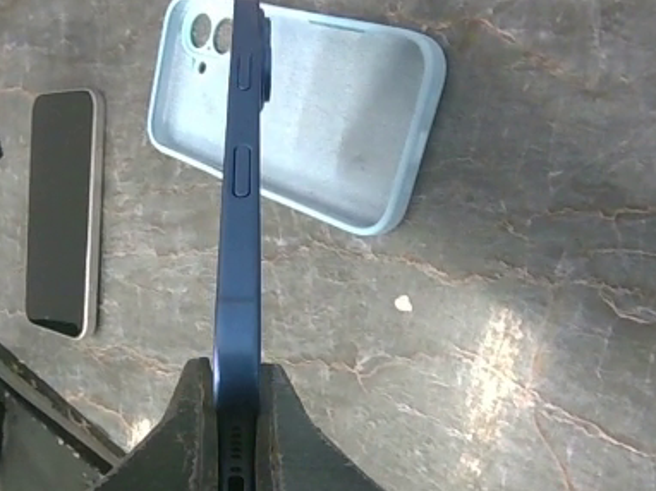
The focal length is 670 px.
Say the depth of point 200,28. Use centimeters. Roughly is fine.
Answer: ~33 centimeters
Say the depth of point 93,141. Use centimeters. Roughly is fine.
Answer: ~37 centimeters
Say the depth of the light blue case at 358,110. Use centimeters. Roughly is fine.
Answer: ~27 centimeters
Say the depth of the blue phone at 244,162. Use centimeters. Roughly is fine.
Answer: ~14 centimeters
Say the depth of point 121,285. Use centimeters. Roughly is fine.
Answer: ~37 centimeters
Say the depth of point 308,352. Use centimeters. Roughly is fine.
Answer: ~29 centimeters
